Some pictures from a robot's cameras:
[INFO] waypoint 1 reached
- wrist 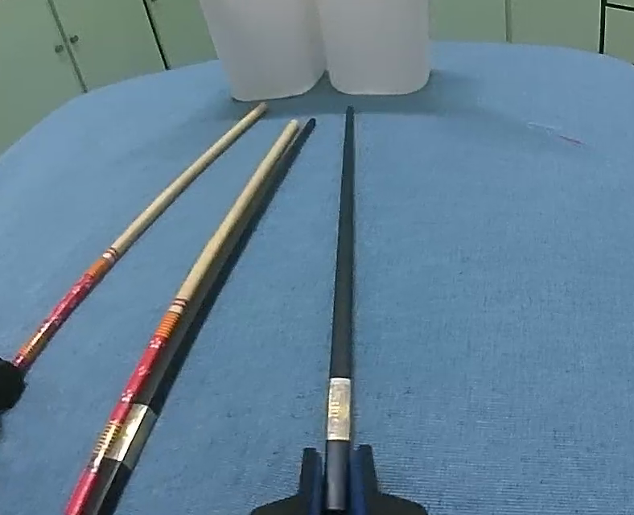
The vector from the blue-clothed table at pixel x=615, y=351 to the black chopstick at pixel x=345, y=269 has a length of 9.6 cm.
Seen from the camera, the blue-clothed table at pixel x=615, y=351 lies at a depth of 13.0 cm.
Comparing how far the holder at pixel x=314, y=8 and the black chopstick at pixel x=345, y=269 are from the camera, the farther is the holder.
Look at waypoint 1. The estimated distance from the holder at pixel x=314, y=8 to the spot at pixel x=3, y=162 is 32.0 cm.
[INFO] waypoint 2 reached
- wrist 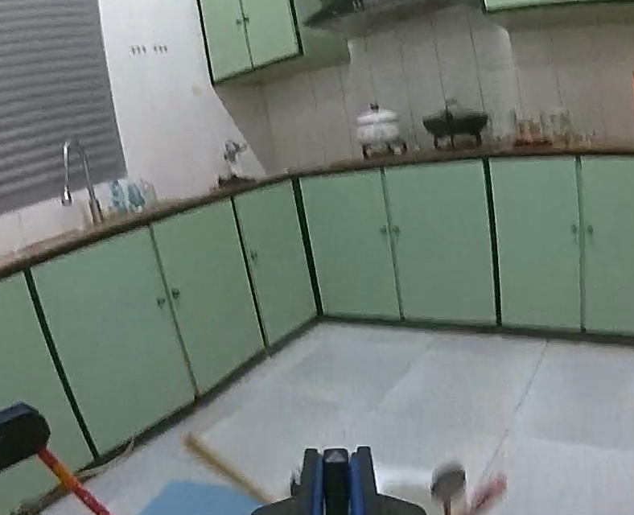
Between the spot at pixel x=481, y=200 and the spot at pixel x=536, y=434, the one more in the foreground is the spot at pixel x=536, y=434.
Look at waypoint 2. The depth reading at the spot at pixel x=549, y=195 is 173.1 cm.
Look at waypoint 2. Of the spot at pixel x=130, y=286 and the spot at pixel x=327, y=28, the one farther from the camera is the spot at pixel x=327, y=28.
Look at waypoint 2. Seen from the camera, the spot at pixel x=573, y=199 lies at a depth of 168.0 cm.
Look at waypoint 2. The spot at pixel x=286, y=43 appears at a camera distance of 232.4 cm.
